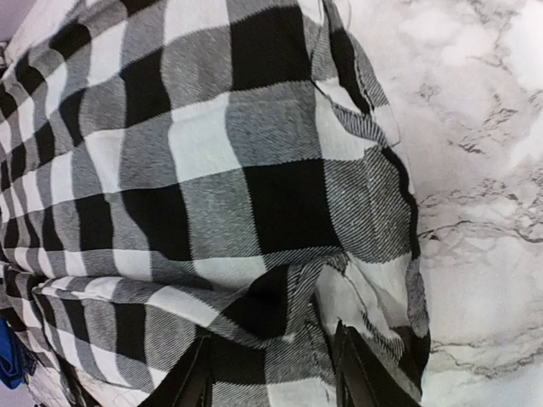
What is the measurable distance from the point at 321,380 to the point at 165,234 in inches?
4.26

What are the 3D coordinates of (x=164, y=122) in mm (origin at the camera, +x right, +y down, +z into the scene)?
(-53, -41, 144)

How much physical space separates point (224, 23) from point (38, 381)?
2.512 ft

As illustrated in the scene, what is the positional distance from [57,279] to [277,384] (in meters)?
0.221

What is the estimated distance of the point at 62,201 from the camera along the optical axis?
0.199 meters

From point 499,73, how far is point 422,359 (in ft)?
0.409

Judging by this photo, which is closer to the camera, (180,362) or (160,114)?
(180,362)

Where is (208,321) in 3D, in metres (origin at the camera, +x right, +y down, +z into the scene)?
(-0.024, 0.051, 0.116)

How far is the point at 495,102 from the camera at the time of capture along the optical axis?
0.294 feet

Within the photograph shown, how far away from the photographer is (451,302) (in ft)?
0.355

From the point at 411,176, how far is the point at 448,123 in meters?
0.028

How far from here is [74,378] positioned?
29.5cm

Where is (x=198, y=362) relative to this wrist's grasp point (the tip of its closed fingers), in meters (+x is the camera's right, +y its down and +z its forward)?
(-0.021, -0.002, -0.014)

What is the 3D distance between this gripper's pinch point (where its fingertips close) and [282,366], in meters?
0.037

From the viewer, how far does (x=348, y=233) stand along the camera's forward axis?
0.102 metres

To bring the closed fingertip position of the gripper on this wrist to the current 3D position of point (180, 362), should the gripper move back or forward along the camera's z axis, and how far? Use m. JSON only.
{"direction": "back", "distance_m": 0.019}

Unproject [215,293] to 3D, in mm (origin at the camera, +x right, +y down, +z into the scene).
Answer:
(-23, 43, 131)

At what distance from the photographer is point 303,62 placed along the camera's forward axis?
0.375ft

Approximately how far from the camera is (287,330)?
9.9 cm

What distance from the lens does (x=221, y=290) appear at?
0.139 meters

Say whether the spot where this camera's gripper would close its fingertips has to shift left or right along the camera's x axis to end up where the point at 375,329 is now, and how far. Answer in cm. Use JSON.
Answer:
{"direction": "right", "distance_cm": 4.3}

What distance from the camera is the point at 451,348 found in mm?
110

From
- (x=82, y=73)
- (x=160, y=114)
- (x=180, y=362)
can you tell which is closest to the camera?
(x=180, y=362)

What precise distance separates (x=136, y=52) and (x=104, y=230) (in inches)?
4.65

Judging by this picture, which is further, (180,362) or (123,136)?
(123,136)

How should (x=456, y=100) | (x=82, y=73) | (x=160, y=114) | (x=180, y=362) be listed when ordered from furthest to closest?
(x=82, y=73) → (x=160, y=114) → (x=456, y=100) → (x=180, y=362)

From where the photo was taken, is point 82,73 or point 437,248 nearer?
point 437,248
